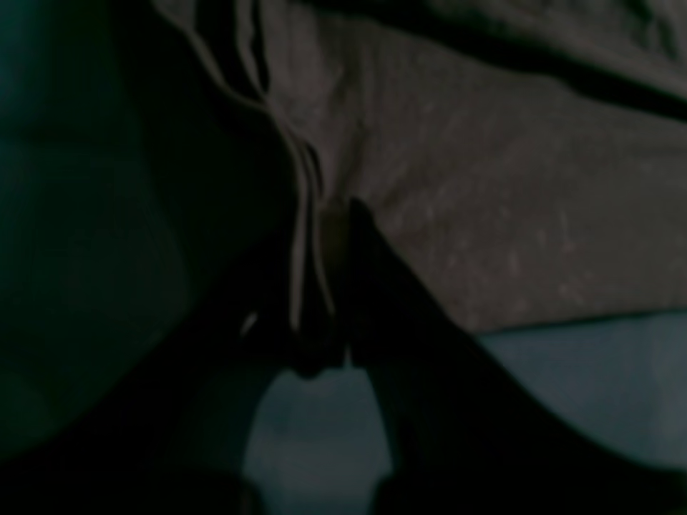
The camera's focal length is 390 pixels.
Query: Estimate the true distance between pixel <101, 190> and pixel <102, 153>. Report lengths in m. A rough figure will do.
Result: About 0.01 metres, straight-line.
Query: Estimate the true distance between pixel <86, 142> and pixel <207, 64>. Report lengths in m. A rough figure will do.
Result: About 0.04 metres, straight-line.
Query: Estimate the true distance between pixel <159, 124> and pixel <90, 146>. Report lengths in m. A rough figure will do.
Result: About 0.02 metres, straight-line.
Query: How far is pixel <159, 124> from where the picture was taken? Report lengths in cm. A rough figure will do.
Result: 10 centimetres.
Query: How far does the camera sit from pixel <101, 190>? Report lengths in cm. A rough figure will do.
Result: Its depth is about 10 centimetres.
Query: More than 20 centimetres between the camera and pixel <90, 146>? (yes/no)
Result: No
